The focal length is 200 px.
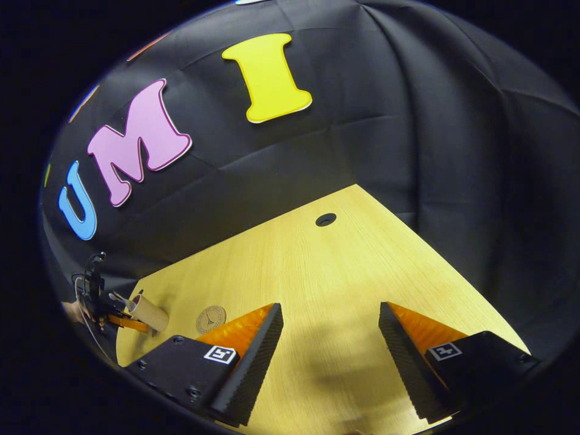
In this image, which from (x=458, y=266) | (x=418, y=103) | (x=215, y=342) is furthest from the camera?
(x=458, y=266)

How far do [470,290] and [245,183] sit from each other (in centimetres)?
55.3

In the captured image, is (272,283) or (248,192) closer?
(272,283)

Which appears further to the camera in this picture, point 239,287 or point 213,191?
point 213,191

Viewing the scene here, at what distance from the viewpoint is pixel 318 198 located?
58.6 centimetres

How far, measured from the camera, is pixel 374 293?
23.3 centimetres

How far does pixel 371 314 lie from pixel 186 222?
0.576m

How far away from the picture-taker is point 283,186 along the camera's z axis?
548 mm

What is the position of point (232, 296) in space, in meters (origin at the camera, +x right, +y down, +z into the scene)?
(-0.124, 0.181, 0.362)

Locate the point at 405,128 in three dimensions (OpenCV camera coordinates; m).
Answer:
(0.306, -0.289, 0.420)

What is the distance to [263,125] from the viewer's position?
1.434ft

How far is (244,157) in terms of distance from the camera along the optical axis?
0.481m

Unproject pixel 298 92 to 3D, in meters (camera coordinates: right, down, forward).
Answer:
(0.006, -0.350, 0.391)

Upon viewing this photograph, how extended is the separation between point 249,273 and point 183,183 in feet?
1.097

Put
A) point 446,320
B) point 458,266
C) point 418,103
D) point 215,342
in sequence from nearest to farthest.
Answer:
point 215,342, point 446,320, point 418,103, point 458,266

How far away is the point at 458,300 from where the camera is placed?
149mm

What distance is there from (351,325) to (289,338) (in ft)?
0.296

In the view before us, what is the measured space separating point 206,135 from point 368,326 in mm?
552

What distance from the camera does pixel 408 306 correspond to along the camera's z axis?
0.616ft

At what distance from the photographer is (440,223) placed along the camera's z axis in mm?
469

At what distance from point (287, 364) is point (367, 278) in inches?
7.28

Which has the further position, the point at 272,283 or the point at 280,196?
the point at 280,196

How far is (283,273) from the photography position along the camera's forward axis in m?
0.363
